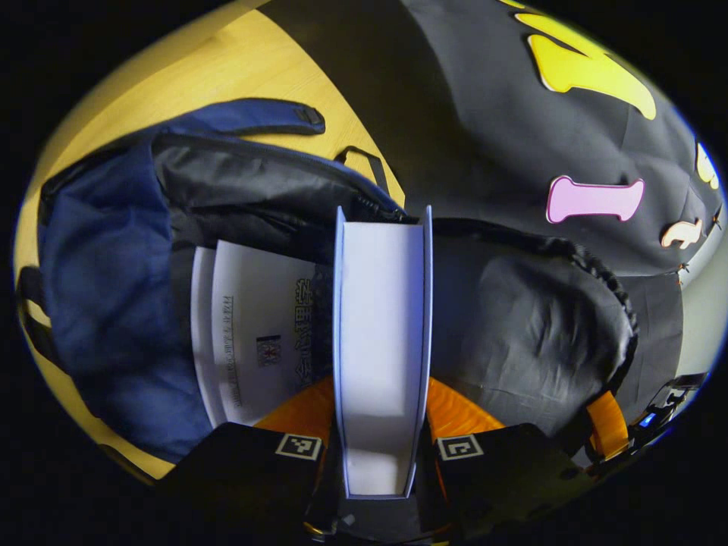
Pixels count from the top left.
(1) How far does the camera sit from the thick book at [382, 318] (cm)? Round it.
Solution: 10
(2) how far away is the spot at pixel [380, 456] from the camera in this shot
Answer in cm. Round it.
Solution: 9
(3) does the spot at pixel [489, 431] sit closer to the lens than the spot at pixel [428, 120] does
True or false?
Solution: true
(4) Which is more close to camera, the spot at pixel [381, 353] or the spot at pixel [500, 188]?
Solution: spot at pixel [381, 353]
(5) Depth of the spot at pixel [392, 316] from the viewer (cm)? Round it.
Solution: 10
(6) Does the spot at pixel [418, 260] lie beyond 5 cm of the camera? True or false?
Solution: true
